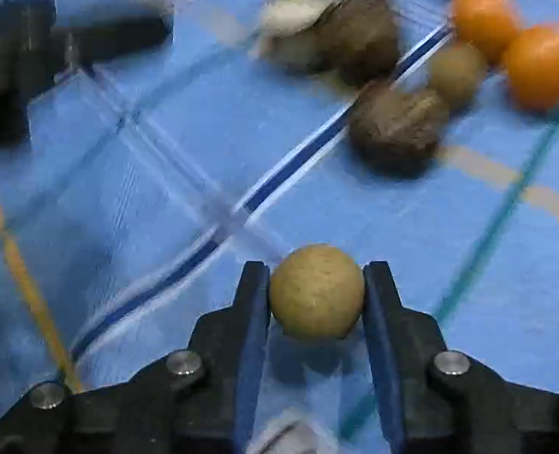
A straight line from the blue checked tablecloth located at (174, 211) to point (532, 413) would be 5 inches long.
Subtracting the depth of the blue checked tablecloth located at (174, 211) from that of point (91, 150) gives 1 inch.
Of point (99, 279) and the small tan round fruit located at (316, 293), the lower depth value goes to the small tan round fruit located at (316, 293).
The vector from the small tan round fruit located at (316, 293) to point (61, 163) has a length of 6 inches.
